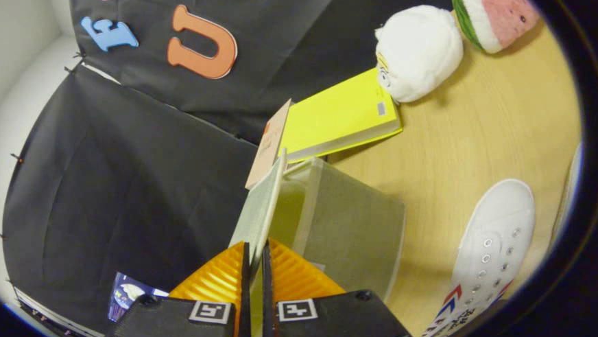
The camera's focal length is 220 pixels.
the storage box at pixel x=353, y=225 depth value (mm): 205
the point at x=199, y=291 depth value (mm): 79
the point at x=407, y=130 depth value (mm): 334
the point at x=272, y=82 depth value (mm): 737
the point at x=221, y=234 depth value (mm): 1008
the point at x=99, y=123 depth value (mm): 736
